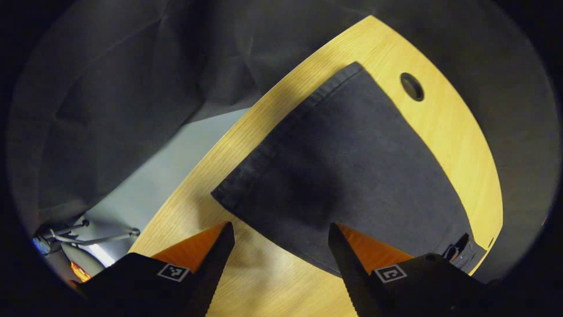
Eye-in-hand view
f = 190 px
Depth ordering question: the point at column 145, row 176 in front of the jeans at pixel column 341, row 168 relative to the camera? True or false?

False.

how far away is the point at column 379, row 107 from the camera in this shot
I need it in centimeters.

Roughly 25.1 centimeters.

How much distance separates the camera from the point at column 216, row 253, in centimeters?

Roughly 11.0 centimeters.

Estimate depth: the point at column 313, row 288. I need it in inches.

Roughly 8.2 inches.

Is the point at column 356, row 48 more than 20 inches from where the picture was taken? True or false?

False.

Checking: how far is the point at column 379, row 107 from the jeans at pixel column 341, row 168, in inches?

Roughly 5.1 inches.

